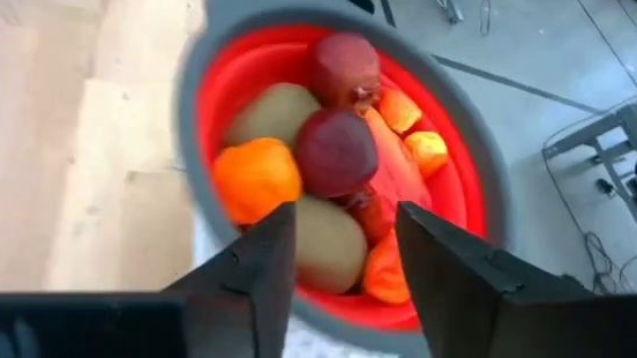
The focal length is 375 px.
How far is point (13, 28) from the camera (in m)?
0.356
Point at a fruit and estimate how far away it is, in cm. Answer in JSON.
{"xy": [337, 150], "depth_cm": 18.2}
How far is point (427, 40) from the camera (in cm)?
251.2
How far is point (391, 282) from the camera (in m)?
0.194
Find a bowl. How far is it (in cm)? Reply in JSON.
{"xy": [226, 11], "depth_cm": 18.3}
